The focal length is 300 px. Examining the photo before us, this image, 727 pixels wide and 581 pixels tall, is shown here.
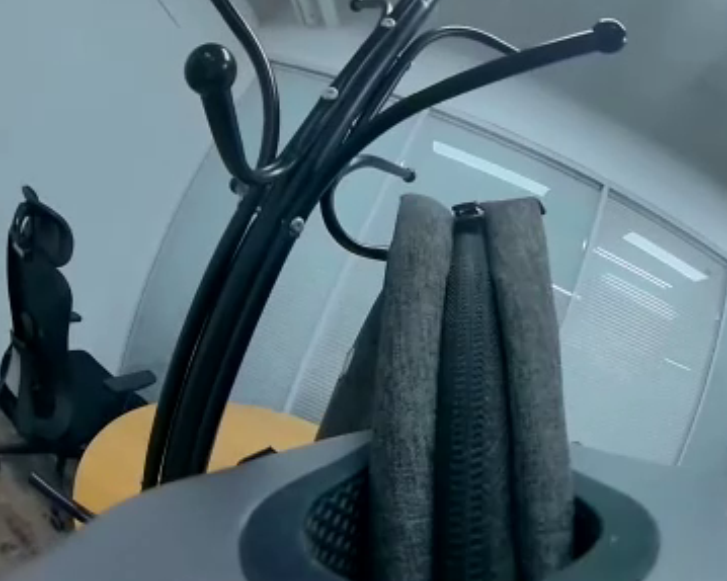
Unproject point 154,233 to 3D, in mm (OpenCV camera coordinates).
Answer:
(-1155, -295, 1585)

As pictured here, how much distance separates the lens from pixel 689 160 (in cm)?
110.1

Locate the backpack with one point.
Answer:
[468,418]

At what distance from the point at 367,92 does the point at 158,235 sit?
1.80m

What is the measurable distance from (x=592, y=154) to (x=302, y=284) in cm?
164.5

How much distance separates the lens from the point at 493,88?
136.9cm

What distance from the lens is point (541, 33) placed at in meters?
1.30

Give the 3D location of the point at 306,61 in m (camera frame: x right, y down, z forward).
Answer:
(-0.392, -1.325, 1.570)

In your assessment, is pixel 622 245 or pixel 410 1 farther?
pixel 622 245

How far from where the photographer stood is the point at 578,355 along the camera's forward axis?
1184 millimetres

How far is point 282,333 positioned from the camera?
4.741ft

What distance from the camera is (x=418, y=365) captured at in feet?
0.27

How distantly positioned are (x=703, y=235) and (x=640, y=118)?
0.82m

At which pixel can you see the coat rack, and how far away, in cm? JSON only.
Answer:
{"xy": [272, 235], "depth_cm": 21.0}

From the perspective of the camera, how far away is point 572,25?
1229mm

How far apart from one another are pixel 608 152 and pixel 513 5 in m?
1.16

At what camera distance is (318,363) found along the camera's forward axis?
140.4 cm

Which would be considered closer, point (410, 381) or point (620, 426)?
point (410, 381)

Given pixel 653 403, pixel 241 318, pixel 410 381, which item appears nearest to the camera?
pixel 410 381
